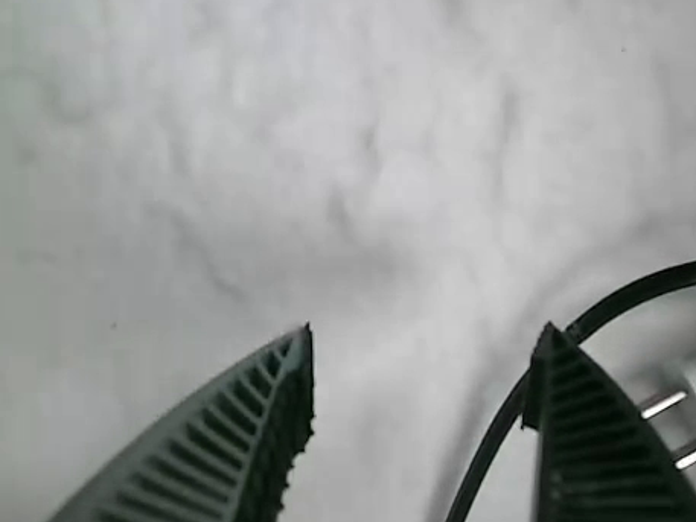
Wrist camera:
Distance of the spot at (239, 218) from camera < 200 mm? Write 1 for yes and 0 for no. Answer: 1
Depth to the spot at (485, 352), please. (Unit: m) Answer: Around 0.145 m
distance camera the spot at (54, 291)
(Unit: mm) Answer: Around 150 mm
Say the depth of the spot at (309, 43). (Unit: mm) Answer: Around 141 mm
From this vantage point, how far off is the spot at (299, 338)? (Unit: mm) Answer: Around 121 mm
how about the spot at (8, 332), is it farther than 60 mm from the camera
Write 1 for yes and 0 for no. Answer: 1
